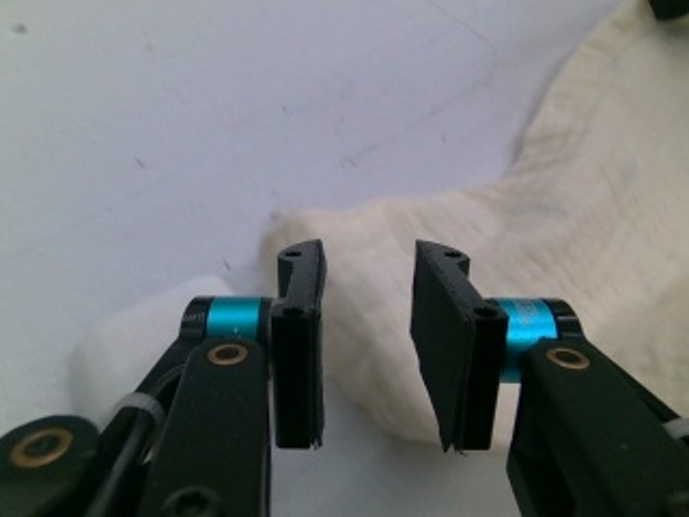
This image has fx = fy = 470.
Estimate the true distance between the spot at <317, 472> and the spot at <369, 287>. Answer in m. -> 0.056 metres.
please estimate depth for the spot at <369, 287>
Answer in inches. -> 5.9 inches.
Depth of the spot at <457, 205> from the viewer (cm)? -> 18.8 centimetres.
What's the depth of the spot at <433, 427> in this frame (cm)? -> 13.5 centimetres.
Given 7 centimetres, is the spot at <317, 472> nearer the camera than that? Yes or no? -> No.
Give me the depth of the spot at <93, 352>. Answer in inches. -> 5.3 inches.
